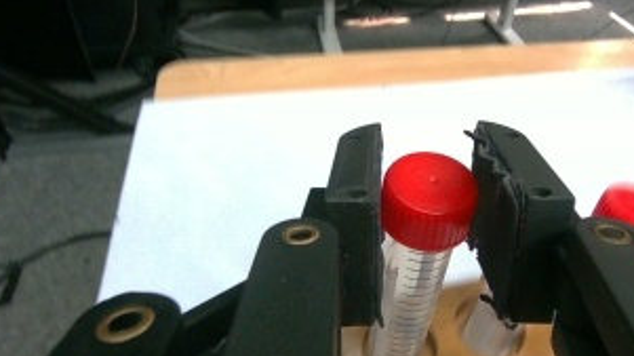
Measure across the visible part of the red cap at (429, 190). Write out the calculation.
Real size ≈ 2.0 cm
Edges: (418, 249), (437, 154)
Size in pixels = √((437 − 418)² + (249 − 154)²) = 97 px
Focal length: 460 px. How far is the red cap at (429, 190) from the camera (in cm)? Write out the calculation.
Depth = focal length × real size ÷ size in pixels = 460 × 2.0 ÷ 97 = 9.5 cm
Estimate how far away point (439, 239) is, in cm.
9.1
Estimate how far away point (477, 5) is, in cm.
213.5
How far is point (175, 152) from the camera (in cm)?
32.1
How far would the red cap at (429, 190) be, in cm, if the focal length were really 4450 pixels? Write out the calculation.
Depth = focal length × real size ÷ size in pixels = 4450 × 2.0 ÷ 97 = 91.8 cm
